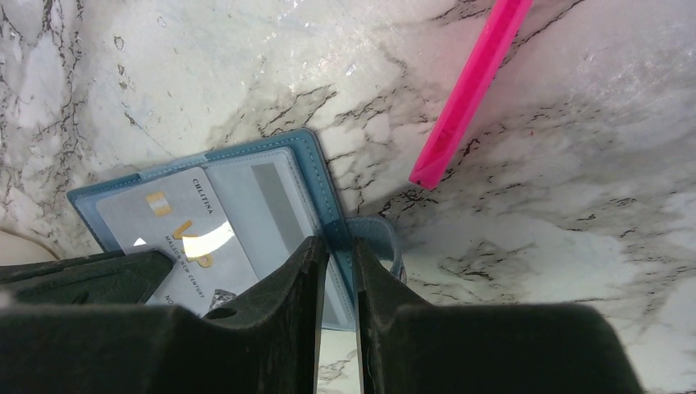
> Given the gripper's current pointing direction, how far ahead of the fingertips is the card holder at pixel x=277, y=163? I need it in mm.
21 mm
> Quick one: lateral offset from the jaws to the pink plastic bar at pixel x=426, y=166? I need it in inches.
Right: 1.0 in
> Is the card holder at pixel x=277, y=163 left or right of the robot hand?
Left
